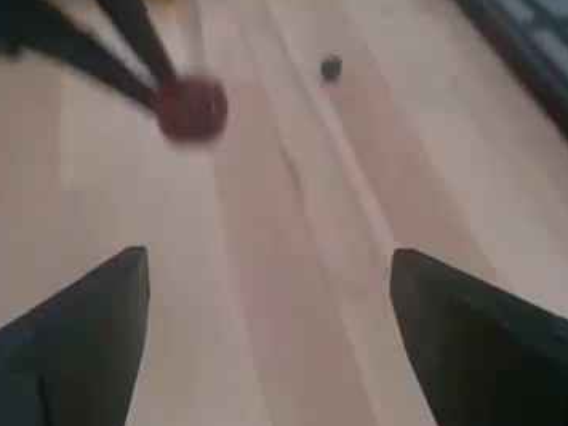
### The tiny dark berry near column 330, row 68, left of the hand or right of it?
I'd say right.

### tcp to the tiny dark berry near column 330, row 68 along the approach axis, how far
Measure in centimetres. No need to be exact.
Estimated 28 centimetres.

